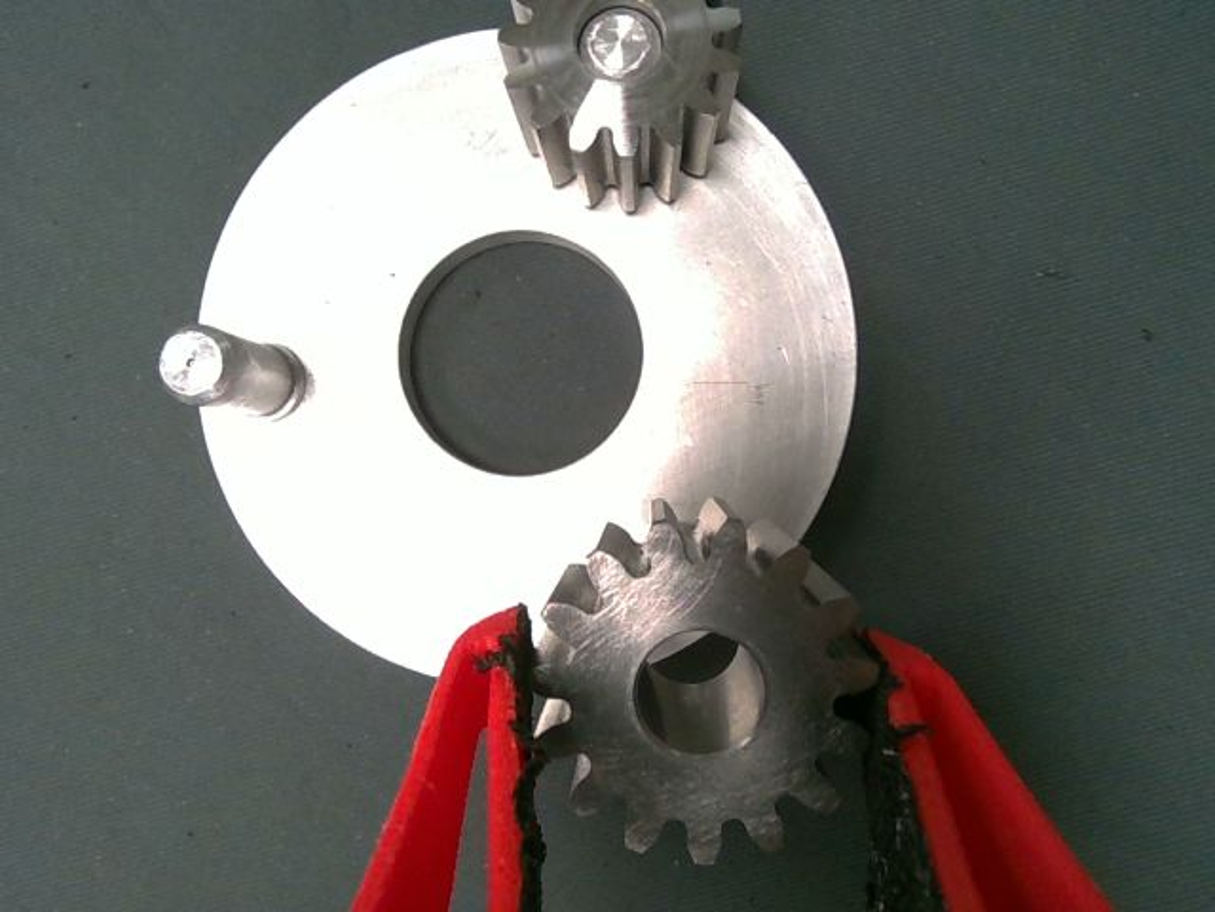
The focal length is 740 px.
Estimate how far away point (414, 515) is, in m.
0.148
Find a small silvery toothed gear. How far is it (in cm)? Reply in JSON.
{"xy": [655, 635], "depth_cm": 8.3}
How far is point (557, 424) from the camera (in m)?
0.153
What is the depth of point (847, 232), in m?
0.152
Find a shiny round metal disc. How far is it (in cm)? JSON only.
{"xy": [407, 171], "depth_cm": 14.9}
